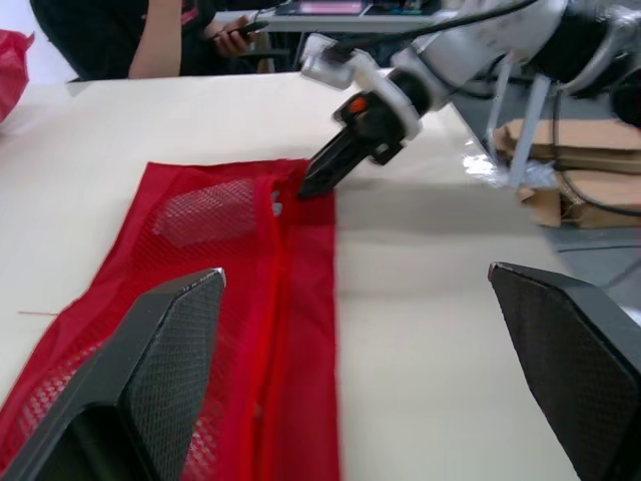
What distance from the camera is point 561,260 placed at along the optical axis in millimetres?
273

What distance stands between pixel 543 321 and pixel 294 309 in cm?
17.4

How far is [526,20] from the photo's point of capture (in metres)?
0.28

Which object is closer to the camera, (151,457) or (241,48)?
(151,457)

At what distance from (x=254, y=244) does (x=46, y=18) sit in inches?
32.60

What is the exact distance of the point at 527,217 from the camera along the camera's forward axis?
309 mm

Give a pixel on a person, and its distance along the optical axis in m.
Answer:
(150, 35), 0.777 m

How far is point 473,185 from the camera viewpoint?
34.7 centimetres

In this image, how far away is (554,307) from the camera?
0.245 feet

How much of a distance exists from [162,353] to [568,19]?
34.3 cm

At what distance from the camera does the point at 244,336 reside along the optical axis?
216mm

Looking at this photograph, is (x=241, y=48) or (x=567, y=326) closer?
(x=567, y=326)

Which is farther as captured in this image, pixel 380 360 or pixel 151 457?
pixel 380 360

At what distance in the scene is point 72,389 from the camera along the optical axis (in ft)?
0.19

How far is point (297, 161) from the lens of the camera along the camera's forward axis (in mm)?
349

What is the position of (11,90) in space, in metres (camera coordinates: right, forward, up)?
(-0.368, 0.454, 0.179)

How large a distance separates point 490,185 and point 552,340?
30.0 cm

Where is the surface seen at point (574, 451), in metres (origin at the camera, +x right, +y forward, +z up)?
(0.045, 0.069, -0.037)
